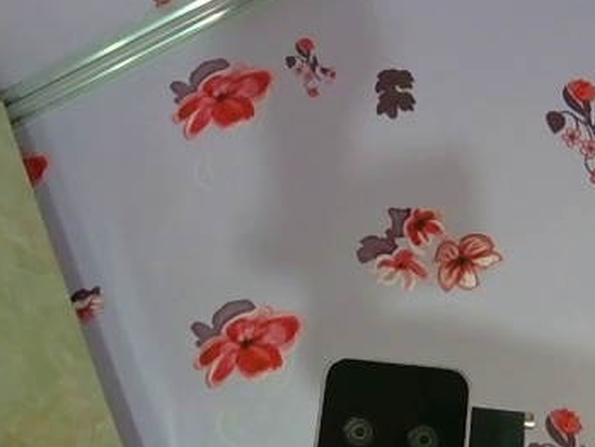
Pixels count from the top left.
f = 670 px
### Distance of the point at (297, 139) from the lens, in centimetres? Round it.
75 cm.

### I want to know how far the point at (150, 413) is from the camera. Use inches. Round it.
28 in.

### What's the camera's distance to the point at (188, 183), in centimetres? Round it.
76 cm.

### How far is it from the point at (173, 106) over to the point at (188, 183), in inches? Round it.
4 in.

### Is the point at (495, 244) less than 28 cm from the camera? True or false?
False.

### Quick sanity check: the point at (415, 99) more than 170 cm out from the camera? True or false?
False.

